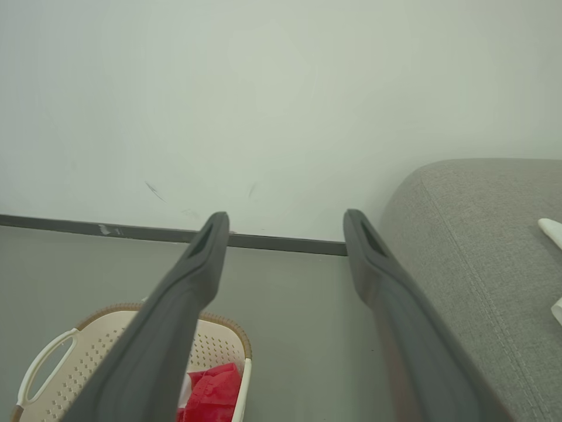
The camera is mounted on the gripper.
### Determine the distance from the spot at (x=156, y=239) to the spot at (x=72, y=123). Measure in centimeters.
about 35.5 centimeters

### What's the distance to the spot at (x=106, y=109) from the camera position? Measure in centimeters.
about 59.5 centimeters

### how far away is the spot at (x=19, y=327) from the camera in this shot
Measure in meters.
about 0.597 meters

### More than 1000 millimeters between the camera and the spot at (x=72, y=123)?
no

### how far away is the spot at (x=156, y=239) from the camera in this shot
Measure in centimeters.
about 81.4 centimeters

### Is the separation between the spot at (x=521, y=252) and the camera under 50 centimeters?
yes

